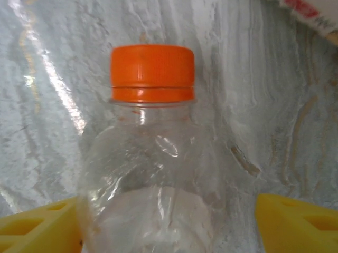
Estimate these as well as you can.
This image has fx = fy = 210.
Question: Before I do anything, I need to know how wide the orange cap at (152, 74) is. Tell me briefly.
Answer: Just about 18 mm.

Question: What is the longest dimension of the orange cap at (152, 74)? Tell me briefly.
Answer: around 30 mm

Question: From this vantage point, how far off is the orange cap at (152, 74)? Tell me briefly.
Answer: 65 mm.

